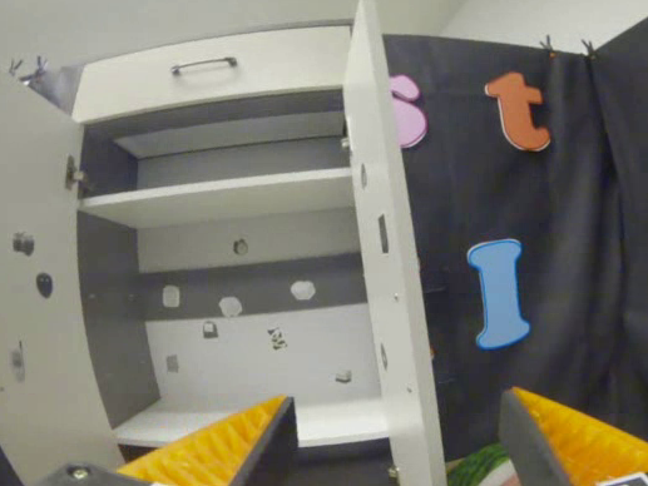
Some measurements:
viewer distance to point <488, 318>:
36.4 inches
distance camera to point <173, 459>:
3.9 inches
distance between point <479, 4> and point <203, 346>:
92.0 inches
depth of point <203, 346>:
33.0 inches
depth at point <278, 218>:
34.5 inches
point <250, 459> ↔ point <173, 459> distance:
0.9 inches
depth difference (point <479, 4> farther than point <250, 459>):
66.6 inches
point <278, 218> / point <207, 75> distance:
15.1 inches
